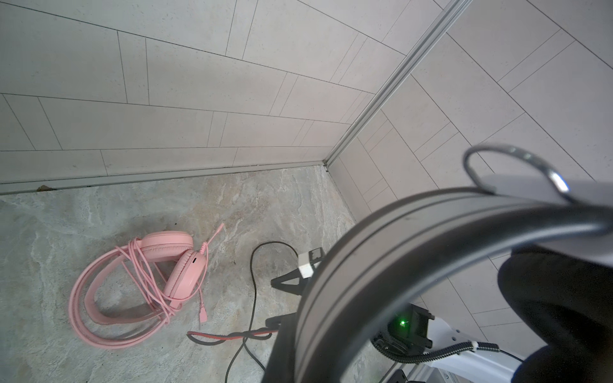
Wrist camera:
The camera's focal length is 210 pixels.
Is the spot at pixel column 235, row 197 in front of the spot at pixel column 352, row 119, as seen from the camera?
A) Yes
B) No
A
Could you estimate how far the spot at pixel column 423, row 47 is from the camera?
A) 25.3 inches
B) 47.7 inches
A
Tell me how far into the scene the spot at pixel column 389, row 329 sits, measured from the camera.
A) 26.0 inches
B) 8.0 inches
C) 47.1 inches
D) 14.4 inches
D
What depth would a depth sensor at the camera report for the spot at pixel column 486, row 70?
A) 37.4 inches
B) 22.1 inches
B
Along the viewing direction, how far away is the spot at pixel column 169, row 92?
A) 3.6 inches
B) 17.9 inches
C) 6.2 inches
D) 10.5 inches
B
Estimate the true distance between the spot at pixel column 352, row 119 and the spot at pixel column 169, row 92.
A) 38.5 inches
B) 15.9 inches
C) 10.2 inches
D) 24.7 inches
D
Find the distance between the spot at pixel column 223, row 36 and the camera.
A) 27.2 inches
B) 76.7 inches
C) 45.7 inches
D) 16.2 inches
D
